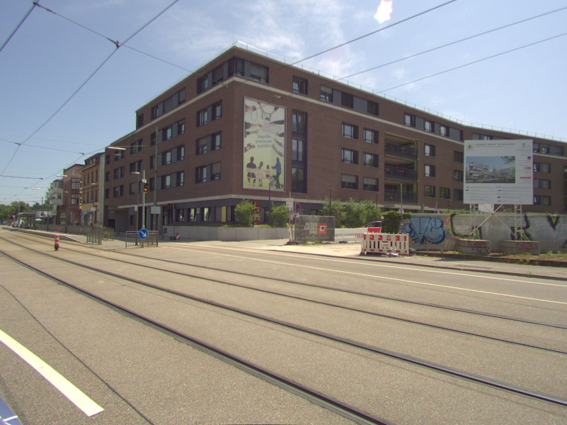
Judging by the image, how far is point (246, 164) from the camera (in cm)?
3276

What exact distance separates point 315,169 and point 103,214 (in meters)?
41.9

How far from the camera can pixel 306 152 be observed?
123 ft

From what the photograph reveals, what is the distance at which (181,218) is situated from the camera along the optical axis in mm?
39371

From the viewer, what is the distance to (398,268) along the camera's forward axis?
1332cm

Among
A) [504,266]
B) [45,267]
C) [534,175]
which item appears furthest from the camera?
[534,175]

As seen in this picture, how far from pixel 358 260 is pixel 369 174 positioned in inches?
1119

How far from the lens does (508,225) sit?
719 inches

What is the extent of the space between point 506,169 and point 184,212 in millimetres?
30072

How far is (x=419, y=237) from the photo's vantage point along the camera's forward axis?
1890cm

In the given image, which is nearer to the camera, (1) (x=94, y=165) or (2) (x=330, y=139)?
(2) (x=330, y=139)

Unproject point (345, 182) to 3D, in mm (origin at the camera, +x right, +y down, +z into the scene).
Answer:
(7078, -3392, 41196)

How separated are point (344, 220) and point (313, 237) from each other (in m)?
14.6

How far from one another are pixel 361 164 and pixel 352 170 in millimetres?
1833

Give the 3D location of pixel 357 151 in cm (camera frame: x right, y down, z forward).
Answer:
(860, -703, 4231)

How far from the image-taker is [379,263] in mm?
15277

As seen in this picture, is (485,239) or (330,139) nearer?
(485,239)

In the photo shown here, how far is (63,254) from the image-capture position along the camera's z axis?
1589cm

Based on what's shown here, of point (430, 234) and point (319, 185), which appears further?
point (319, 185)

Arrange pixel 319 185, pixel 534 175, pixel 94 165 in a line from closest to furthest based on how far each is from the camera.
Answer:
1. pixel 534 175
2. pixel 319 185
3. pixel 94 165

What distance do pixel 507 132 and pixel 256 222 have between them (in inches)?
2088

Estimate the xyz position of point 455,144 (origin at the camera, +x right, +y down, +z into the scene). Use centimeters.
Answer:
(2649, -1027, 5645)

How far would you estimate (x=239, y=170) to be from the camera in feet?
106
